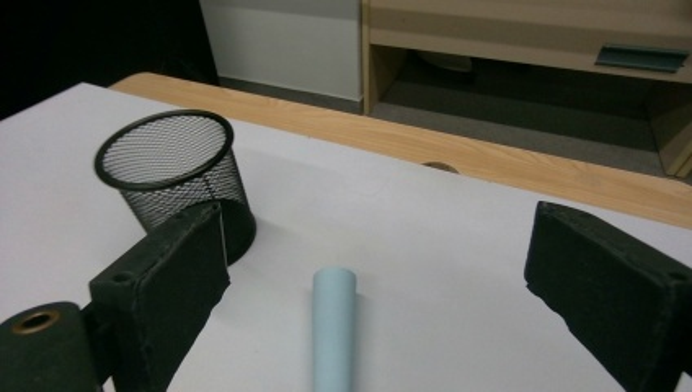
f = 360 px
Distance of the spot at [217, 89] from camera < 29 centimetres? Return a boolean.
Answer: False
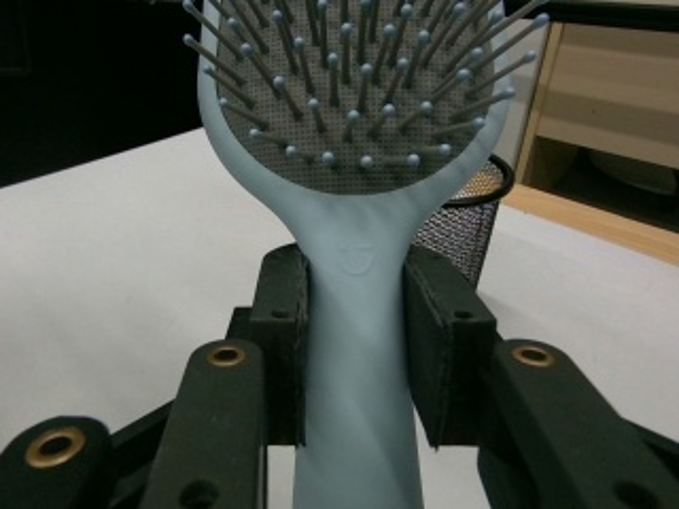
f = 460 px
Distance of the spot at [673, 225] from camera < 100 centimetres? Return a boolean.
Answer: False
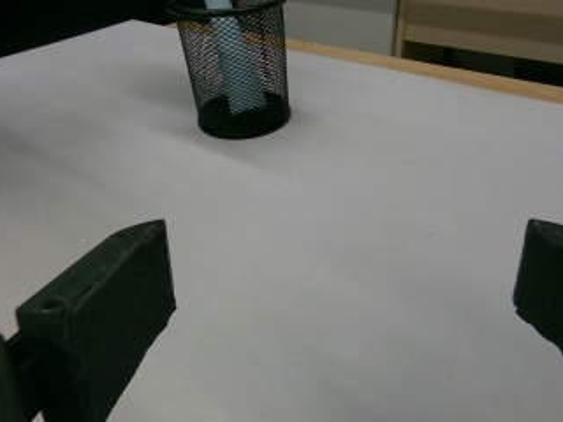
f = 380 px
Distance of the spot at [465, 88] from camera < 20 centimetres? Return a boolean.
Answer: False
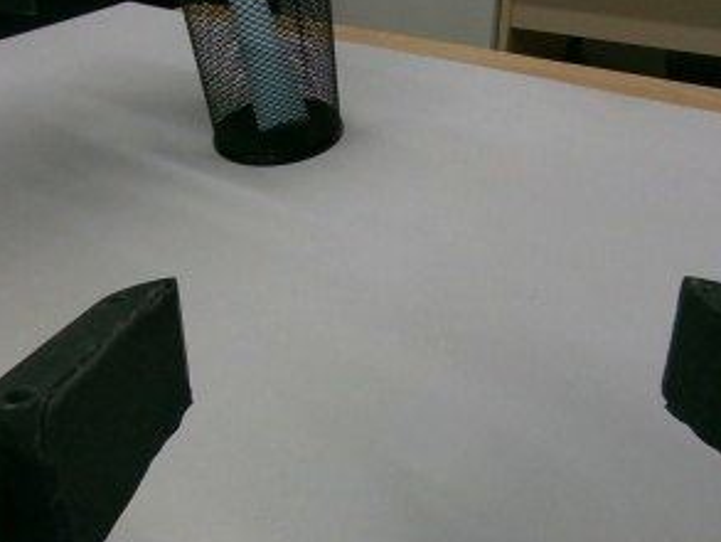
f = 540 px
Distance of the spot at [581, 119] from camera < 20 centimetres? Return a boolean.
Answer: False
